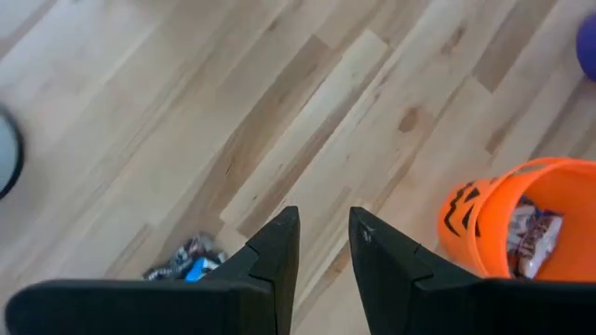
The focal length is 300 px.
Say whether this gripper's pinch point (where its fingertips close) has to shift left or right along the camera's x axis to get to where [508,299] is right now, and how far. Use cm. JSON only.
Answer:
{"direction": "right", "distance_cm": 1.6}

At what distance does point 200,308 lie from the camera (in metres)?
0.04

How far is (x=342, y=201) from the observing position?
1.130ft

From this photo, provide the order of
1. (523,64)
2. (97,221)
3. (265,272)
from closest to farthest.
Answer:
(265,272), (97,221), (523,64)

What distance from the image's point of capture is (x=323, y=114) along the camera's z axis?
0.34 metres

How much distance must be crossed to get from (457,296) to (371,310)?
41mm

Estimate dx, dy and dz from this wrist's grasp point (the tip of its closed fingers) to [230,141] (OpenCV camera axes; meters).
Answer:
(-0.085, -0.049, 0.218)

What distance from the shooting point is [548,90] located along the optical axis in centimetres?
38.8

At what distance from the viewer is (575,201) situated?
0.30 m

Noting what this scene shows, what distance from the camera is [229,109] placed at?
32.9 cm

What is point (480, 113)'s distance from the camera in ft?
1.23

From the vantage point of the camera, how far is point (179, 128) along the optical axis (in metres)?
0.32

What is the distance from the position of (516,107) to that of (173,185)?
1.397ft

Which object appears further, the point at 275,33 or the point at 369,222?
the point at 275,33

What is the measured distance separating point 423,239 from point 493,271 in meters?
0.10

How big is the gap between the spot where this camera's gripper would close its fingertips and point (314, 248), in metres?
0.24

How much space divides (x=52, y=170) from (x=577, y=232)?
1.781ft

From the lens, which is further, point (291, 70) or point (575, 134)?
point (575, 134)

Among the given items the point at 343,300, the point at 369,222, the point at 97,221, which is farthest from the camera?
the point at 343,300

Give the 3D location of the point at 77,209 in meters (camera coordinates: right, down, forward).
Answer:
(-0.226, 0.041, 0.304)

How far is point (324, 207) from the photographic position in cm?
34.1

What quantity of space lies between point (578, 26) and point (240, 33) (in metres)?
0.44

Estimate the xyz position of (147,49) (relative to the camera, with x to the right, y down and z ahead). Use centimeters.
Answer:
(-16.2, -12.8, 31.8)

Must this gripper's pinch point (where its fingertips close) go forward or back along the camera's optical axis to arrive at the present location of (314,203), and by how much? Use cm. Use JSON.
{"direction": "forward", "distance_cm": 23.0}

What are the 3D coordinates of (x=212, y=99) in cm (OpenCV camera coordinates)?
(-9.4, -7.7, 32.7)
